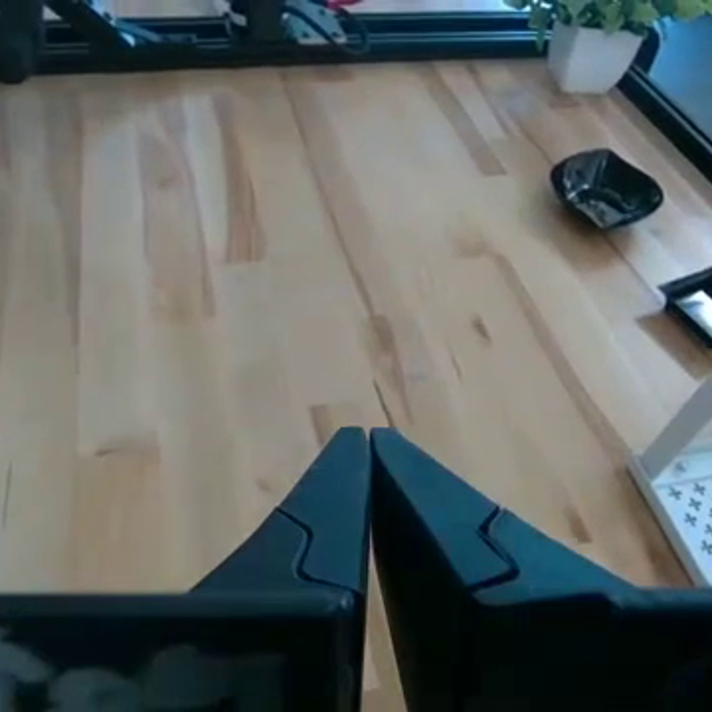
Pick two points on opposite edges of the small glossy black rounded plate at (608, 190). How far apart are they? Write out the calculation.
Actual size: about 7.9 cm
Edges: (562, 161), (646, 217)
Size in pixels = sqrt((646 - 562)^2 + (217 - 161)^2) = 101 px
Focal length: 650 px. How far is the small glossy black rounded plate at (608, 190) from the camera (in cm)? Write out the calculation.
Distance from the camera = focal length * actual size / size in pixels = 650 * 7.9 / 101 = 50.8 cm
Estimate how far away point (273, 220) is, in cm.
48.9
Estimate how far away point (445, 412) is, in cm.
38.6
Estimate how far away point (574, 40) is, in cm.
60.6
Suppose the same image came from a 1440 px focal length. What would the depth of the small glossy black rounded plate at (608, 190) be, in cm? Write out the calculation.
Distance from the camera = focal length * actual size / size in pixels = 1440 * 7.9 / 101 = 112.6 cm
